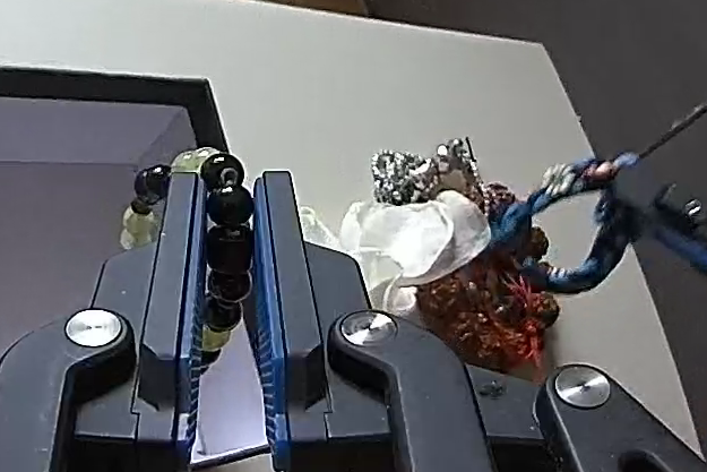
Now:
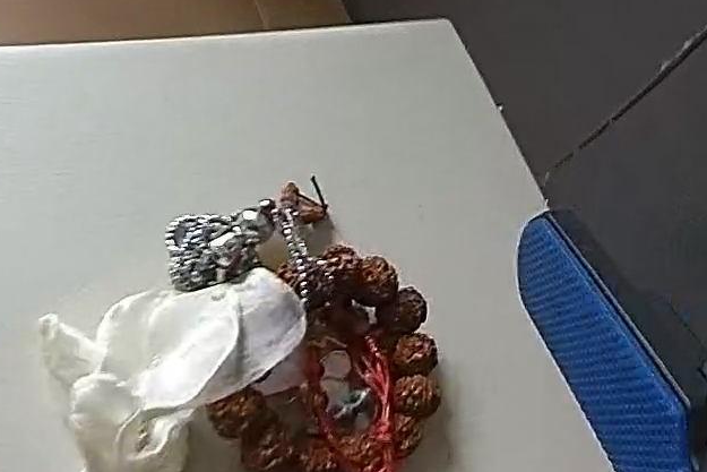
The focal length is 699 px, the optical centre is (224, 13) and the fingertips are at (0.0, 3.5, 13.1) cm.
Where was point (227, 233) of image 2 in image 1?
[420, 165]
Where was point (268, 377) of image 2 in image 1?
[464, 268]
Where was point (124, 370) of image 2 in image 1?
[377, 247]
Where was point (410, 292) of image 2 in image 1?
[538, 230]
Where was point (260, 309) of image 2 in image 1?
[462, 214]
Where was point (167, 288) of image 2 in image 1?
[375, 202]
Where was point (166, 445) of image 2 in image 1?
[412, 306]
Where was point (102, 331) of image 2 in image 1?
[346, 223]
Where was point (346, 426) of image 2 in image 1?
[503, 320]
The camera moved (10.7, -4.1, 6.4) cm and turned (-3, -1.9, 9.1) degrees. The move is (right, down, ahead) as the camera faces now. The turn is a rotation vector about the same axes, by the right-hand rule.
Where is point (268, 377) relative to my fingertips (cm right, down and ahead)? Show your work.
In image 1: (464, 268)
Lens distortion: too large to triangulate
Estimated depth ≈ 21.0 cm
Right of the camera ≈ 1.5 cm
Down from the camera ≈ 12.1 cm
Offset = (right, down, depth) − fingertips = (1.5, 12.1, 21.0) − (0.0, 3.5, 13.1) = (1.5, 8.6, 7.9) cm
Would the fingertips close on that exact spot? no
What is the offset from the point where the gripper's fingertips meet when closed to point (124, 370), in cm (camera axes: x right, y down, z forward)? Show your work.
In image 1: (377, 247)
Lens distortion: too large to triangulate
Estimated depth ≈ 20.0 cm
Right of the camera ≈ -3.2 cm
Down from the camera ≈ 11.4 cm
Offset = (right, down, depth) − fingertips = (-3.2, 11.4, 20.0) − (0.0, 3.5, 13.1) = (-3.2, 7.9, 6.9) cm
Would the fingertips close on that exact spot? no
